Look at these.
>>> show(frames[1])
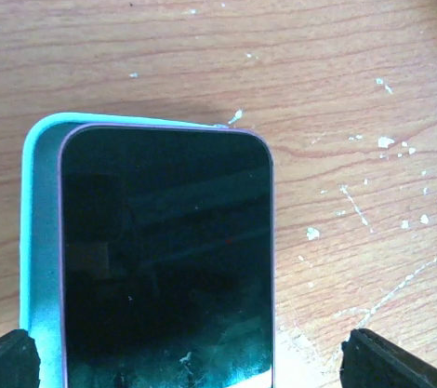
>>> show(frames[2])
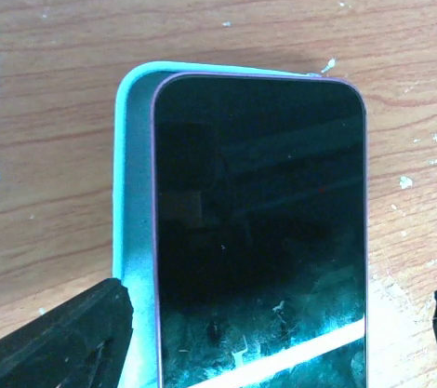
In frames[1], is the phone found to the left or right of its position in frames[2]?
left
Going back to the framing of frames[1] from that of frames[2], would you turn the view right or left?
right
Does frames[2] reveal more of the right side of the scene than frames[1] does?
no
